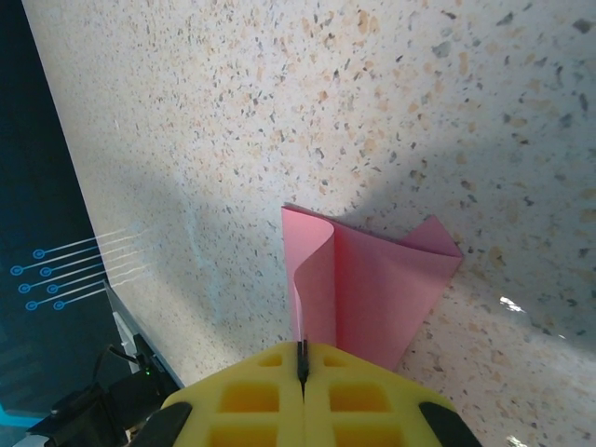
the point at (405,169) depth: 10.4 cm
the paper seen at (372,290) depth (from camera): 12.8 cm
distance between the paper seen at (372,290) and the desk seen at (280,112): 7.5 cm
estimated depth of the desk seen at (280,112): 14.0 cm
